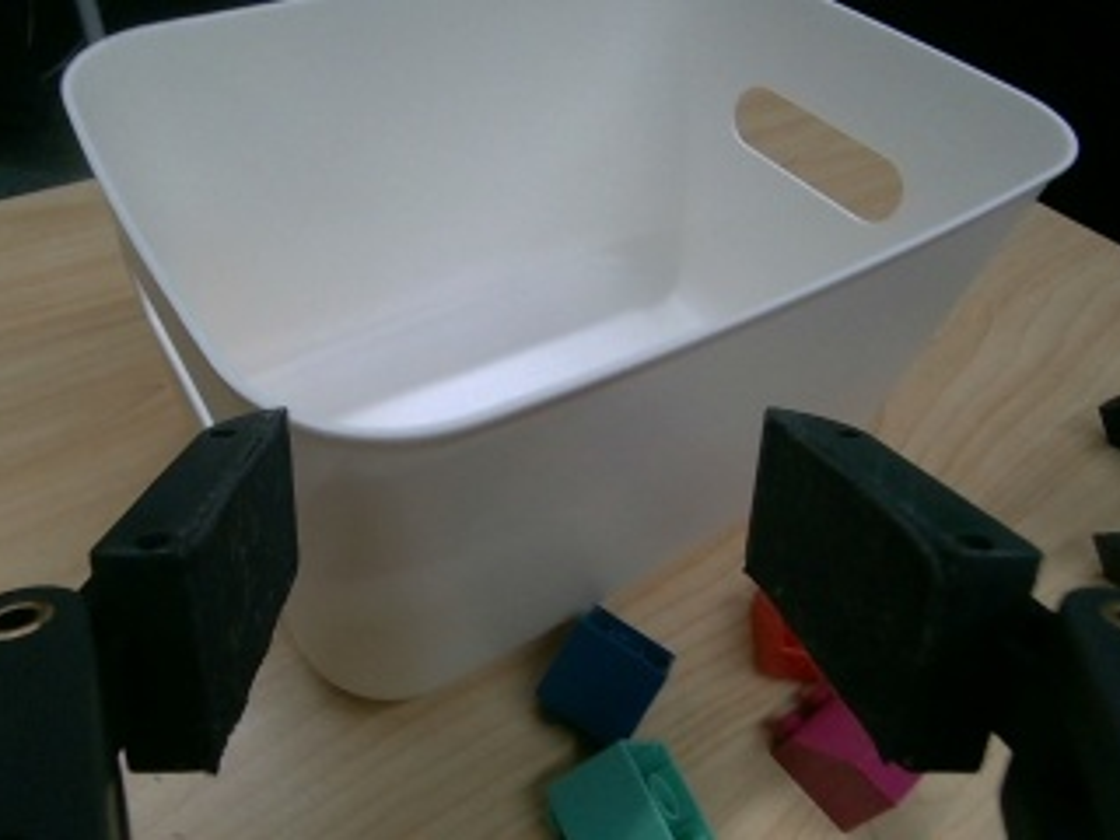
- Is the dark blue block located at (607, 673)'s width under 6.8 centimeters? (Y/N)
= Y
